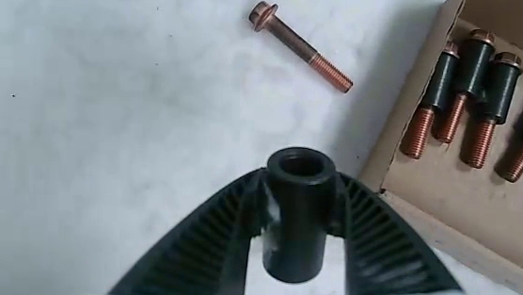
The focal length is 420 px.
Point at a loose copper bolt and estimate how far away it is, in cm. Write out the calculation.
Location: (305, 50)
Edges: (254, 6), (336, 89)
Span in the image = √((336 - 254)² + (89 - 6)²) = 117 px
True span ≈ 6.9 cm
Distance = focal length × true span / span in the image = 420 × 6.9 / 117 = 24.8 cm
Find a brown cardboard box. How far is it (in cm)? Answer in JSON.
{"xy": [469, 245], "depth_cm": 20.4}
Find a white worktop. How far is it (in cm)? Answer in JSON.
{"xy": [141, 82], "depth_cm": 24.4}
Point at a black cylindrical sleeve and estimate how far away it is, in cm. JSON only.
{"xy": [298, 219], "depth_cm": 11.8}
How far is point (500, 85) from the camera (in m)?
0.26
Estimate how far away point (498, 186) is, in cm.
26.4
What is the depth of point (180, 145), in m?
0.24
